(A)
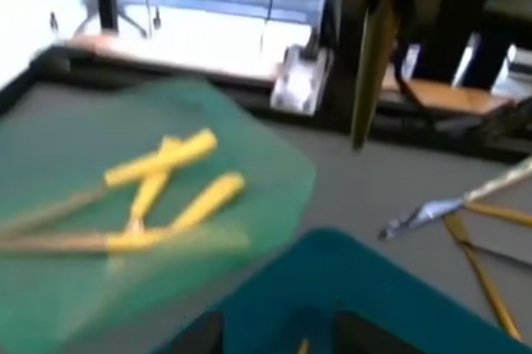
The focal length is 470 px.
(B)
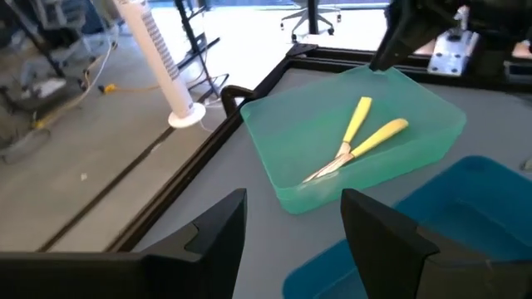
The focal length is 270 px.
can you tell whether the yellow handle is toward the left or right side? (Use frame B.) right
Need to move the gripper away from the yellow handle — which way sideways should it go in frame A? right
